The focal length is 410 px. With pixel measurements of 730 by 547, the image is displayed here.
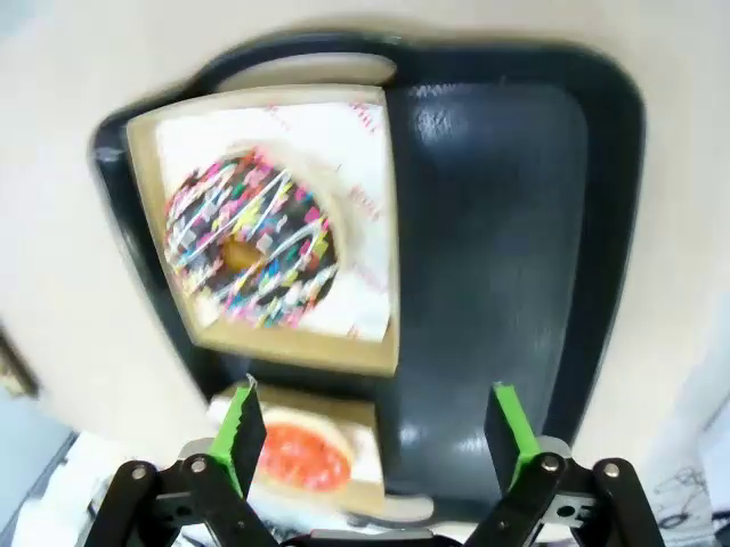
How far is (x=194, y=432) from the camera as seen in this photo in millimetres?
416

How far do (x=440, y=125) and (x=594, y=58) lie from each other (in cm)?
7.4

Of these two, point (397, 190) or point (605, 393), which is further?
point (605, 393)

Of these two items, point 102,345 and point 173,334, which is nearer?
point 173,334

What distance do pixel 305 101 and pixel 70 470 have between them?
980mm

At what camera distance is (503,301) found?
0.22 metres

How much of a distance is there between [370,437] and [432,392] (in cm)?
5.8

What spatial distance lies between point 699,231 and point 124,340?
0.45 metres

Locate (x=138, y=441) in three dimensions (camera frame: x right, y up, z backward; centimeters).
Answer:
(-33.8, -23.2, -50.8)

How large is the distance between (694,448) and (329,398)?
1.97 metres

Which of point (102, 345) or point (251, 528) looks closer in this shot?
point (251, 528)

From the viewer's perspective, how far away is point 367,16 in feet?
0.49

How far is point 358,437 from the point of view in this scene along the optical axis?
0.28 metres

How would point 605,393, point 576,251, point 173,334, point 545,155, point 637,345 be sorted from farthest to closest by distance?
point 173,334
point 605,393
point 637,345
point 576,251
point 545,155

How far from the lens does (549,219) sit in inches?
7.25

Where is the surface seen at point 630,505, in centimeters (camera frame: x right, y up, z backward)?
(5.8, -4.9, -7.0)

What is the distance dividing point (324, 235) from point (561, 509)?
13.9 cm

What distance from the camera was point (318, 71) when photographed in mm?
167

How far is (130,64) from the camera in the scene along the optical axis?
18.4cm

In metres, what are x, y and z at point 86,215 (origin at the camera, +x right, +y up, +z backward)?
(-0.217, 0.051, -0.262)

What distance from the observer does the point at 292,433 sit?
0.958ft

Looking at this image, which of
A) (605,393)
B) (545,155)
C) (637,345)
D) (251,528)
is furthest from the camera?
(605,393)

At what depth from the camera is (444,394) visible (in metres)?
0.27
